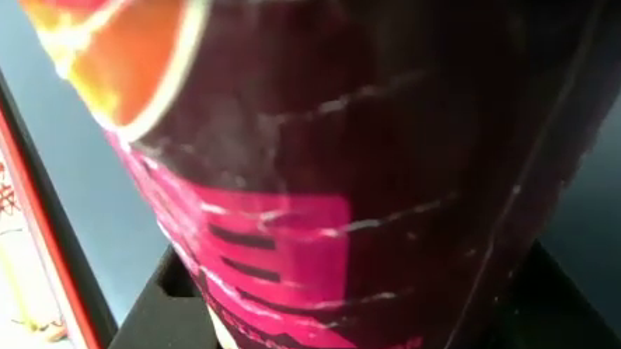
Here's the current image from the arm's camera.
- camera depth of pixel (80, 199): 23cm.
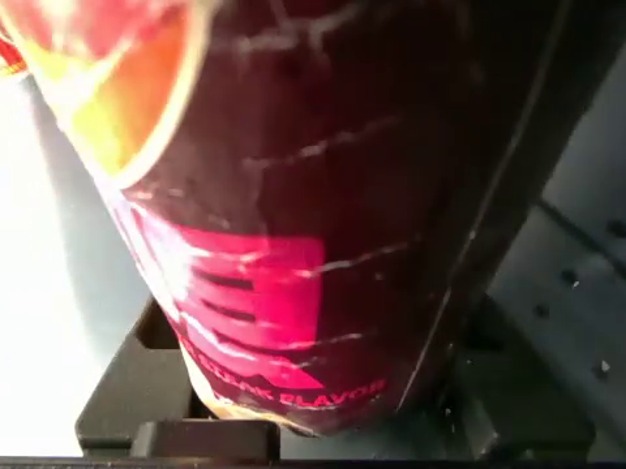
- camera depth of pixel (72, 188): 27cm.
